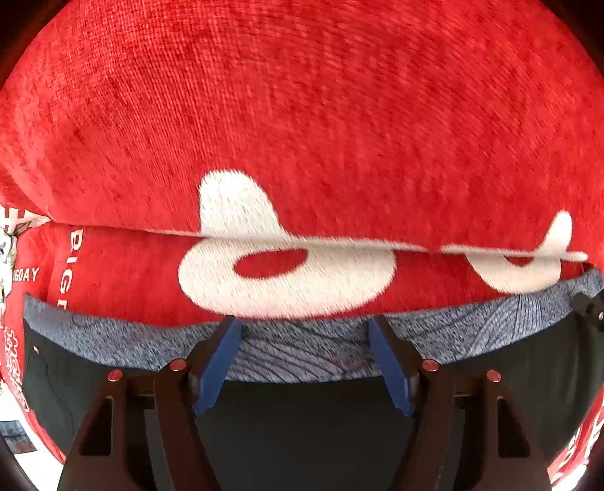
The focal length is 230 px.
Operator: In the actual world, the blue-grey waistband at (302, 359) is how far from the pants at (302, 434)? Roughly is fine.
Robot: roughly 2 in
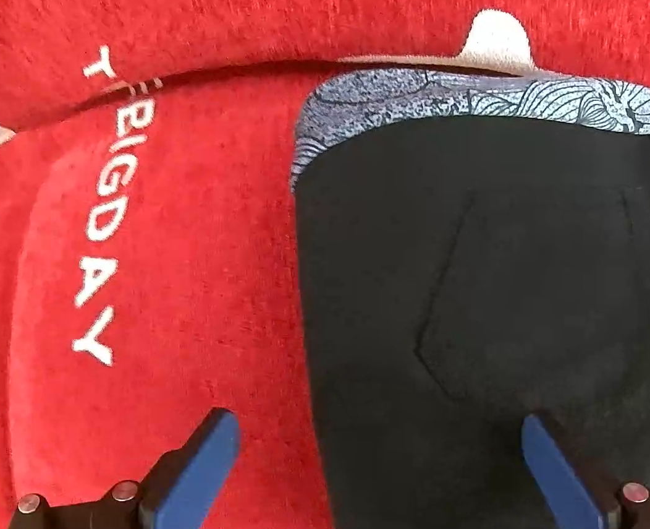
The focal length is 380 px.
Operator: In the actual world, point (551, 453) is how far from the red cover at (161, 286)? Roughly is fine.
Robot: roughly 8 in
